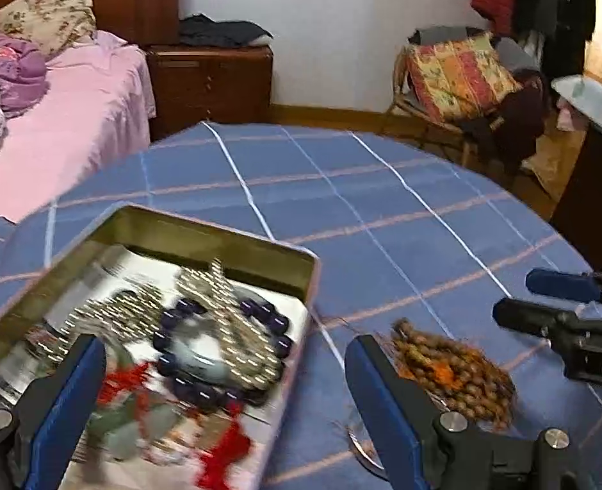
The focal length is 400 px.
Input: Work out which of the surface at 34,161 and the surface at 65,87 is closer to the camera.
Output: surface at 34,161
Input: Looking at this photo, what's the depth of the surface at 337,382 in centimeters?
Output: 23.5
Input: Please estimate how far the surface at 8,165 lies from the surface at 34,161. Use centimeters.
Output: 5.8
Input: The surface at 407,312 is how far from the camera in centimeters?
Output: 29.2
